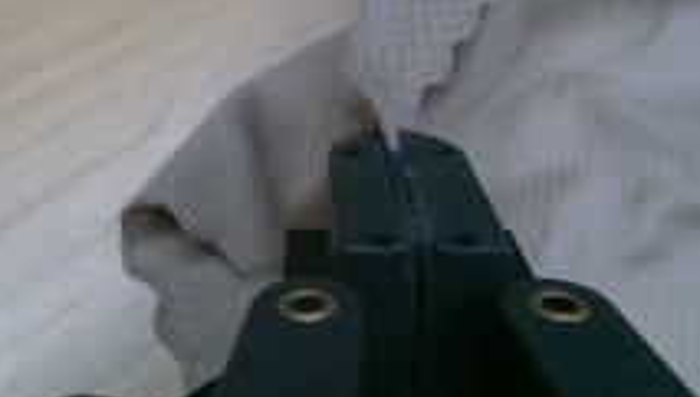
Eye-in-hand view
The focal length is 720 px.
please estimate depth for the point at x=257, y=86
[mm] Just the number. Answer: 153
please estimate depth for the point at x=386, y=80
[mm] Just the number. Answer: 139
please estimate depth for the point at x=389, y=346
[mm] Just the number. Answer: 82
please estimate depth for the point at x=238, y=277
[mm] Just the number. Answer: 137
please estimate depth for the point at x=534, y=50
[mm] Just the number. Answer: 191
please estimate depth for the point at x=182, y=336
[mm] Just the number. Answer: 135
